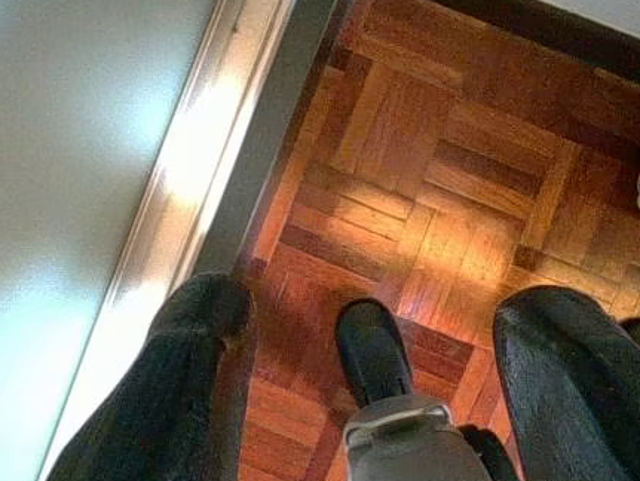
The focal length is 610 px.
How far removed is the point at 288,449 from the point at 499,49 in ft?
1.666

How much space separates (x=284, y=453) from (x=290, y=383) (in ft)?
0.270

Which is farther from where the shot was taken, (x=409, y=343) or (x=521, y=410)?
(x=409, y=343)

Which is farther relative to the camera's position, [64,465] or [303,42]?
[303,42]

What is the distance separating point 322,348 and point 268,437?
0.401 ft

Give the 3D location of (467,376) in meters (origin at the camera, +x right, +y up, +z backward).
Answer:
(0.167, -0.155, -0.679)

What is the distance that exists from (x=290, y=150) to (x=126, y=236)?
21.8cm

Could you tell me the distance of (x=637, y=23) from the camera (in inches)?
23.18

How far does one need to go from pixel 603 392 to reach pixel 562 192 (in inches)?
25.55

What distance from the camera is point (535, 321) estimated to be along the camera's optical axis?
0.088 metres

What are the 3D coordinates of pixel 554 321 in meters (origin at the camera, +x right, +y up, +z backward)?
(0.033, -0.011, -0.084)

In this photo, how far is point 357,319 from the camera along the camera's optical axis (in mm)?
656

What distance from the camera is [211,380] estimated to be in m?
0.070

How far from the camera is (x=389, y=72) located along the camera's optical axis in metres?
0.680

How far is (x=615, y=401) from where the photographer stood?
0.067 metres

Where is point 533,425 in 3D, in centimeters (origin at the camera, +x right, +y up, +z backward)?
(3.1, -2.7, -8.5)

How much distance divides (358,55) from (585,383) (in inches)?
25.61

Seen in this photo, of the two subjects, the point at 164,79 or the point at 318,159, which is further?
the point at 318,159

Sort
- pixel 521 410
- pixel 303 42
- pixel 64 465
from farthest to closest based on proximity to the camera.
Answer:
pixel 303 42 > pixel 521 410 > pixel 64 465

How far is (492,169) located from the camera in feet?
2.210

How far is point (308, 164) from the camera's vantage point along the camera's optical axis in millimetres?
688

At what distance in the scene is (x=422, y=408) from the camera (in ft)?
1.324

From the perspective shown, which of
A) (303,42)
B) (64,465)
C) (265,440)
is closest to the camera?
(64,465)
